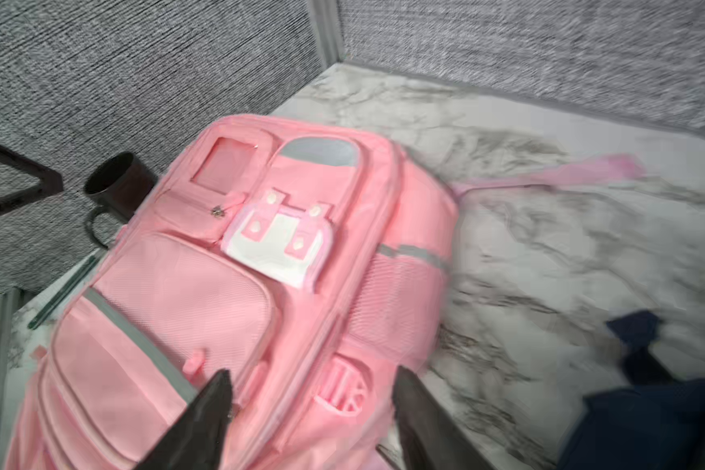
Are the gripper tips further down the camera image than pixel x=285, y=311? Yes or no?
yes
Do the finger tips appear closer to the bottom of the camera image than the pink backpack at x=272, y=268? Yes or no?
yes
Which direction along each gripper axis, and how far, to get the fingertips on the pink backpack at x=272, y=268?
3.7cm to the left; 4.0cm down; 13.2cm forward
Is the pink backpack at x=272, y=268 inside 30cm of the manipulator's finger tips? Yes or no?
yes
